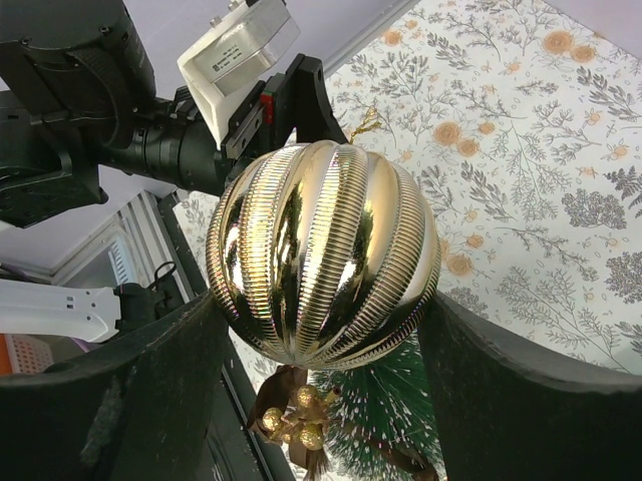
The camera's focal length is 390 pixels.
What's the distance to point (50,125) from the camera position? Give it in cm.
23.4 centimetres.

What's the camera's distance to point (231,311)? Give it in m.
0.114 metres.

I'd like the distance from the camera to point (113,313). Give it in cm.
52.6 centimetres.

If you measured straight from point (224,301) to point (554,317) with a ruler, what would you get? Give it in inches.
18.6 inches.

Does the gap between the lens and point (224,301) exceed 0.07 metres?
Yes.

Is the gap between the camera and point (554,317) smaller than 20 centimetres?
No.

